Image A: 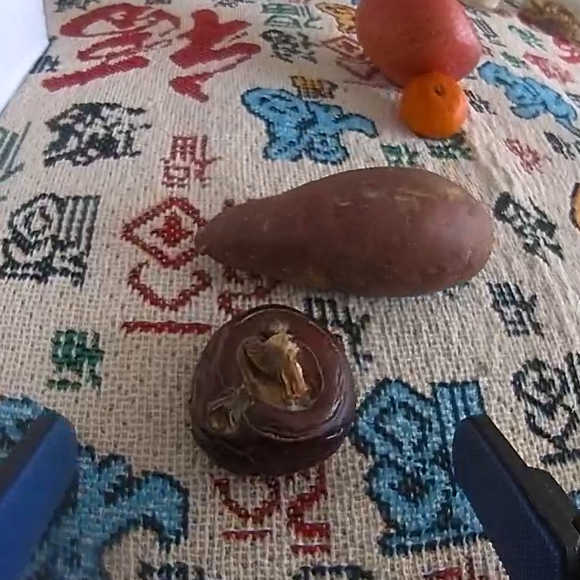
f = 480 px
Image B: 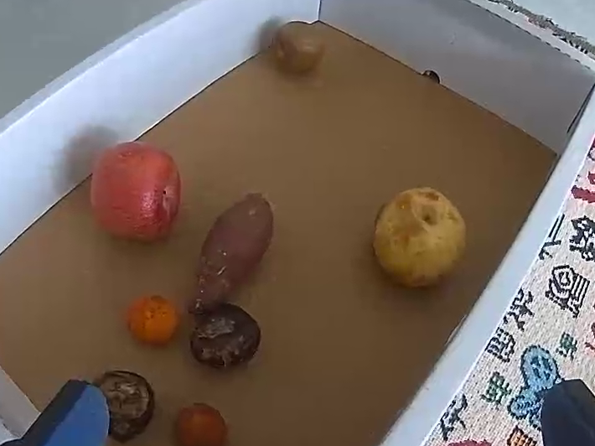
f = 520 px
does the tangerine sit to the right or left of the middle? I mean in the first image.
right

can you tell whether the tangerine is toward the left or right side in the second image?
left

